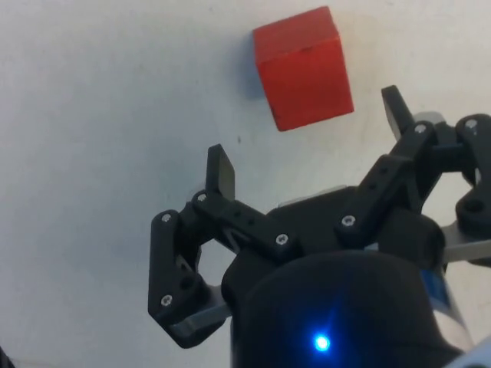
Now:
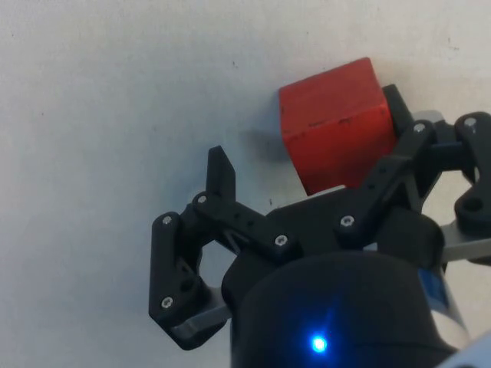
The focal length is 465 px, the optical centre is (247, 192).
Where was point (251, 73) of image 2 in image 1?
[225, 20]
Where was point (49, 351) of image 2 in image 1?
[34, 286]
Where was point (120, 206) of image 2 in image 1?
[107, 141]
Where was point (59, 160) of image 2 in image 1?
[55, 95]
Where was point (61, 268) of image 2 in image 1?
[51, 201]
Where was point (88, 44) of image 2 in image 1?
out of view
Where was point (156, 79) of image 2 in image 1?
[144, 22]
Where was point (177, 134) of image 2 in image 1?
[161, 73]
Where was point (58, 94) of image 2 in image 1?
[58, 33]
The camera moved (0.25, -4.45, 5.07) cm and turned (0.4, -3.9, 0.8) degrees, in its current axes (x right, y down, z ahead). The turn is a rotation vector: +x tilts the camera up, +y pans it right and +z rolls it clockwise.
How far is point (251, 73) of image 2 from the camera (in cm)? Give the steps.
In image 1: (225, 20)
Lens distortion: small
Corrected for the turn = (225, 20) rotated by (-0.4, 3.9, -0.8) degrees = (254, 24)
Shift in y = 24 - 73 = -49 px
Pixels from centre = 24 - 192 = -168 px
Depth = (focal length · move down - pixels from centre · move ahead) / shift = (465 · (-4.45) - (-168) · 5.07) / (-49) = (-2069.25 - (-851.76)) / (-49) = -1217.49 / (-49) = 24.8 cm
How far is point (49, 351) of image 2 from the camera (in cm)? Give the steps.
In image 1: (34, 286)
Lens distortion: small
Corrected for the turn = (34, 286) rotated by (-0.4, 3.9, -0.8) degrees = (72, 289)
Shift in y = 289 - 351 = -62 px
Pixels from centre = 289 - 192 = 97 px
Depth = (focal length · move down - pixels from centre · move ahead) / shift = (465 · (-4.45) - 97 · 5.07) / (-62) = (-2069.25 - 491.79) / (-62) = -2561.04 / (-62) = 41.3 cm
